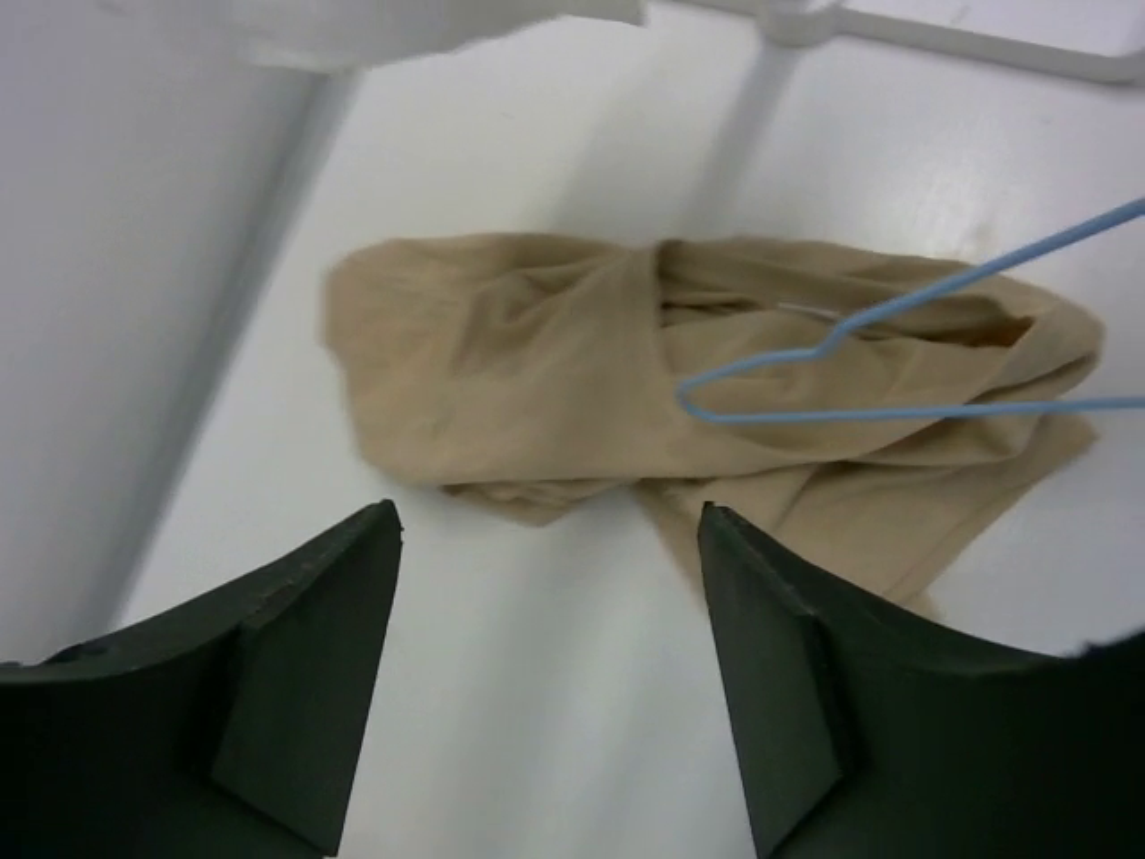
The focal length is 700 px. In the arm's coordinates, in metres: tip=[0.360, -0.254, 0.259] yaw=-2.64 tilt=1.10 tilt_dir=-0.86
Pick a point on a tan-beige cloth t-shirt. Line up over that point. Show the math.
Tan-beige cloth t-shirt: at (514, 365)
Where the gripper would land: (741, 544)
Offset right in the image ≈ -0.109 m
Offset up in the image ≈ 0.097 m
Image right, in the arm's axes = (cos(yaw), sin(yaw)) = (cos(-2.64), sin(-2.64)) = (-0.877, -0.481)
Image up, in the arm's axes = (-sin(yaw), cos(yaw)) = (0.481, -0.877)
Move = offset right × image right + offset up × image up = -0.109 × (-0.877, -0.481) + 0.097 × (0.481, -0.877) = (0.142, -0.033) m
Goal = tip + move = (0.360, -0.254) + (0.142, -0.033) = (0.502, -0.287) m
Distance to move = √(0.142² + (-0.033)²) = 0.146 m
Lined up before moving (within 0.02 m)? 0.146 ≥ 0.02, so no
